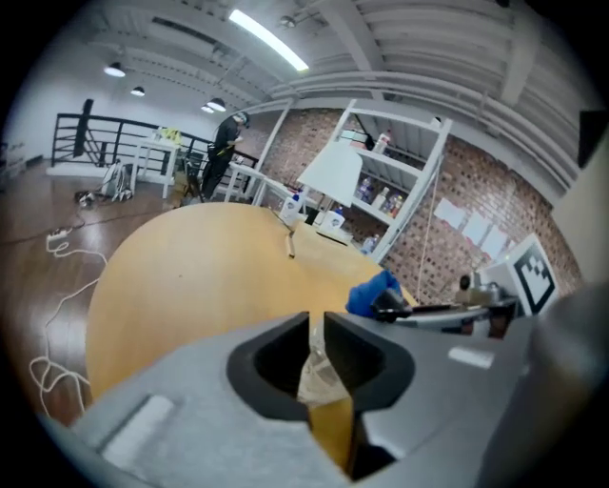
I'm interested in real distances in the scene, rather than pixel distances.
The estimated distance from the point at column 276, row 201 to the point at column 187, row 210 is 7 ft.
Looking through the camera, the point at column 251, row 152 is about 10 ft away.
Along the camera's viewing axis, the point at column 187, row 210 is 1 ft out.
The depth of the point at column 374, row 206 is 4 ft.
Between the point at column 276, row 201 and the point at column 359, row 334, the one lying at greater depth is the point at column 276, row 201.
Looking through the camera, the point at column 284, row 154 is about 8 ft away.
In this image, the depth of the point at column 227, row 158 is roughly 6 ft.
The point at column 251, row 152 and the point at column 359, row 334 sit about 13 ft from each other.
